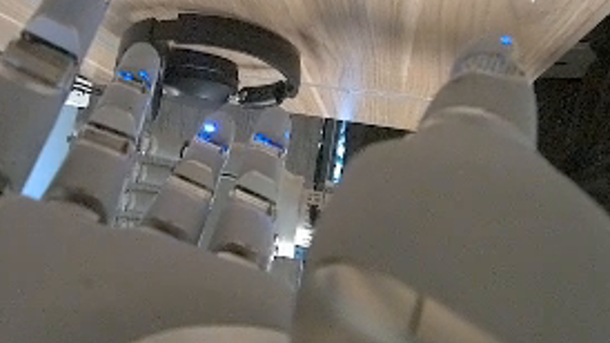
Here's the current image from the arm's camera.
Along the viewing direction, how far away is the spot at pixel (372, 54), in inches? A rough figure will do. 18
Along the viewing direction, how far away is the spot at pixel (188, 76), in inches? A rough figure will do. 20
Along the viewing direction, how far away is the spot at pixel (212, 79), in inches? A rough figure will do. 21
Along the viewing direction, how far away is the spot at pixel (417, 50), in inches? A rough figure will do. 17
Along the viewing direction, how far away is the spot at pixel (228, 14), in inches? A rough figure will do. 16
Along the viewing direction, how far away is the spot at pixel (190, 38), in inches? A rough figure will do. 16
dist the spot at pixel (444, 43) to the spot at pixel (188, 76), in inches? A rough figure will do. 10
how far away is the spot at pixel (444, 43) from the camera in this shot
In inches, please. A rough figure will do. 16
